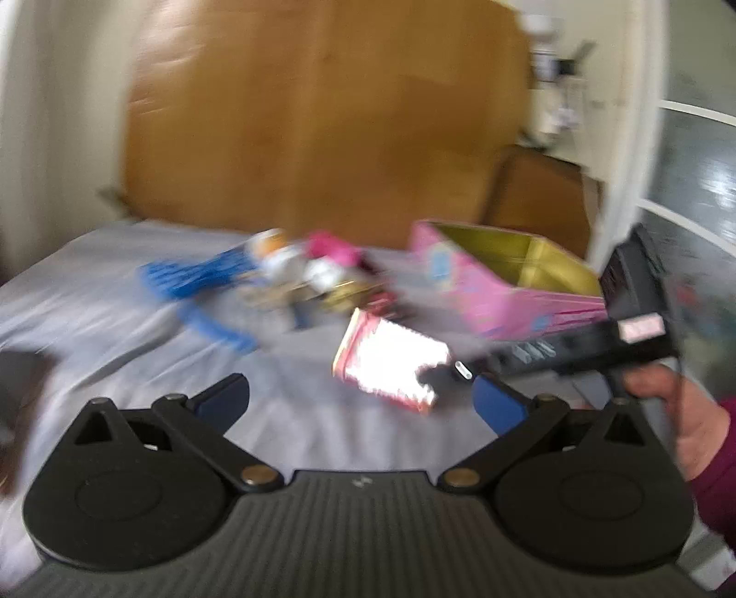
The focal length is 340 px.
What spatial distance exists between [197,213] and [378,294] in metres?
0.372

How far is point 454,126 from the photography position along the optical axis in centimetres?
52.9

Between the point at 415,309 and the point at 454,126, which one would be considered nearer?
the point at 415,309

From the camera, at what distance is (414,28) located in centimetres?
43.4

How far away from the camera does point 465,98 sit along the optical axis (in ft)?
1.659

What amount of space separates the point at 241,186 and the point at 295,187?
0.293 feet

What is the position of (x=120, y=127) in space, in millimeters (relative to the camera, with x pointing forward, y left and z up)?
(427, 407, 289)

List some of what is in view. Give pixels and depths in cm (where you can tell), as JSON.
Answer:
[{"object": "pink tin", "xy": [501, 281]}, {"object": "grey-sheeted bed", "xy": [115, 295], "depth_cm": 27.6}]

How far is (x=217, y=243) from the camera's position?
43.6cm

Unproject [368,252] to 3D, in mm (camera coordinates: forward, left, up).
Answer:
(511, -12, 67)

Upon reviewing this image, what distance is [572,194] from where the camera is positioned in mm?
621

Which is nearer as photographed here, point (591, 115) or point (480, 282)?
point (480, 282)

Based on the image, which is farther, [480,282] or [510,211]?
[510,211]

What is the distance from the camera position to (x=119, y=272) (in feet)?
1.046

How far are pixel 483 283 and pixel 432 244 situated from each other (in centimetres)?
15.0

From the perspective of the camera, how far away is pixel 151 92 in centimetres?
41.2

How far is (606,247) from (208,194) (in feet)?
2.902

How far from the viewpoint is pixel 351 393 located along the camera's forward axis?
23.0 cm
